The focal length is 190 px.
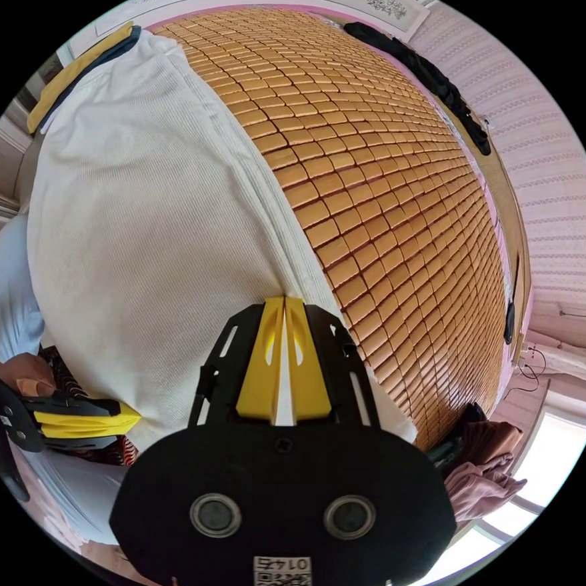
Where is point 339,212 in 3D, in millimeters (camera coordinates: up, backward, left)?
(99, -216, -58)

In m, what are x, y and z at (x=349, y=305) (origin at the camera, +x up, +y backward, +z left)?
(-0.014, -0.222, -0.069)

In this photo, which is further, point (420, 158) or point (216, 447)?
point (420, 158)

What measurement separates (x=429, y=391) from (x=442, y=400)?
90 millimetres

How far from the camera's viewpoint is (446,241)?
0.920 feet

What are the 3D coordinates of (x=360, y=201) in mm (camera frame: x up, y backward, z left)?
(122, -225, -90)

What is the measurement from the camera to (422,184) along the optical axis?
0.261 meters

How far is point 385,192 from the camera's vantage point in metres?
0.236

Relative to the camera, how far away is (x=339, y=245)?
21.6cm

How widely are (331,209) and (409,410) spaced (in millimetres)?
366

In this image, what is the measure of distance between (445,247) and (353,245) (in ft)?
0.733

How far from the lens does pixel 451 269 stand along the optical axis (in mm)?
286

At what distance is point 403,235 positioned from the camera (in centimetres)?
24.6

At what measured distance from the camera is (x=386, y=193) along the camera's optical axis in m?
0.236

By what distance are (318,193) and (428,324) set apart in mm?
271

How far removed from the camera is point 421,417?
289 millimetres

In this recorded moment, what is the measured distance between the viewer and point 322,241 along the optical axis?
210 millimetres

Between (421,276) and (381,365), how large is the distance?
0.153m

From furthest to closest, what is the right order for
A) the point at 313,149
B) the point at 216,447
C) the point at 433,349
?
the point at 433,349 → the point at 313,149 → the point at 216,447

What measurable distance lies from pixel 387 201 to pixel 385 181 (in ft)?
0.108

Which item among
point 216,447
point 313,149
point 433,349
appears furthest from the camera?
point 433,349

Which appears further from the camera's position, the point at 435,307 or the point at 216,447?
the point at 435,307
